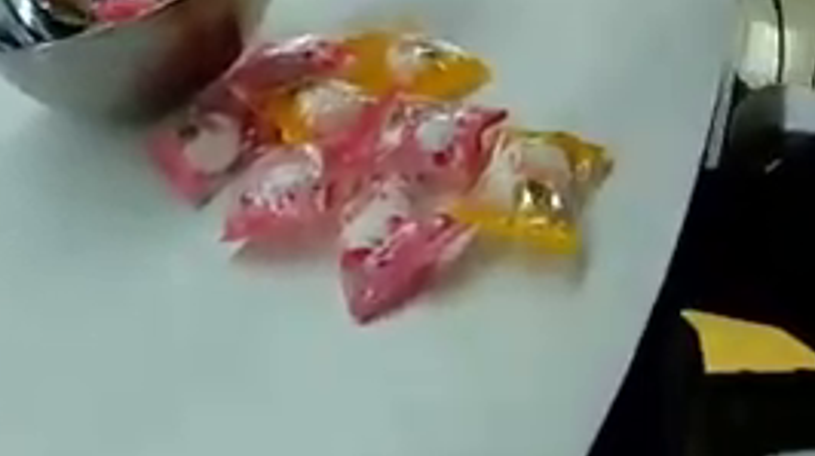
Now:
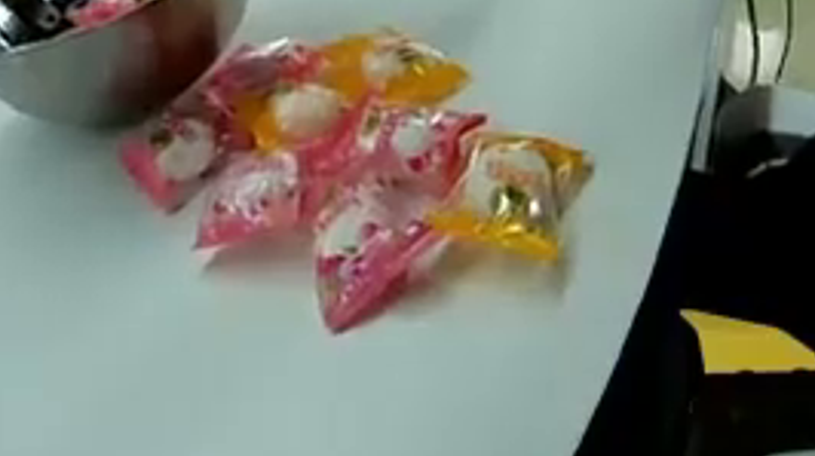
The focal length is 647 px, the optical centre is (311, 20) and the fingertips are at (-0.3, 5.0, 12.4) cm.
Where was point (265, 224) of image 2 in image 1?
[291, 217]
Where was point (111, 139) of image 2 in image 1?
[138, 133]
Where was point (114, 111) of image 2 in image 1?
[140, 106]
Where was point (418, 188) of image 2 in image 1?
[441, 182]
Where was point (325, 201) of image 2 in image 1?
[351, 194]
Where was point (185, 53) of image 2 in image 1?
[209, 49]
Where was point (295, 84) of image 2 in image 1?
[320, 79]
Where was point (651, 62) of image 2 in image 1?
[667, 61]
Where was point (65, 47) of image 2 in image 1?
[90, 43]
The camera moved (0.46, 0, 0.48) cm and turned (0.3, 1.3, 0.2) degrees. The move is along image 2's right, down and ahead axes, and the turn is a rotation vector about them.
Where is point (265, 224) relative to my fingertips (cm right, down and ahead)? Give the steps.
Match in image 1: (291, 217)
Lens distortion: too large to triangulate
Depth ~ 25.0 cm
Right of the camera ~ -1.9 cm
Down from the camera ~ 8.2 cm
Offset = (right, down, depth) - fingertips = (-1.9, 8.2, 25.0) - (-0.3, 5.0, 12.4) = (-1.6, 3.2, 12.6) cm
If I closed now, would that point be between the fingertips? no
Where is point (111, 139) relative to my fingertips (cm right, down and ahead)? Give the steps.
Match in image 1: (138, 133)
Lens distortion: small
With the camera's turn undone = (138, 133) rotated by (-0.3, -1.3, -0.2) degrees = (122, 138)
Shift in x = 122 - 111 = 11 px
Pixels from centre = 122 - 311 = -189 px
Depth = (focal length * move right - pixels from centre * move ahead) / shift = (647 * 0.46 - (-189) * 0.48) / 11 = (297.62 - (-90.72)) / 11 = 388.34 / 11 = 35.3 cm
Right of the camera ~ -11.4 cm
Down from the camera ~ 6.8 cm
Offset = (right, down, depth) - fingertips = (-11.4, 6.8, 35.3) - (-0.3, 5.0, 12.4) = (-11.1, 1.8, 22.9) cm
If I closed now, would that point be between the fingertips? no
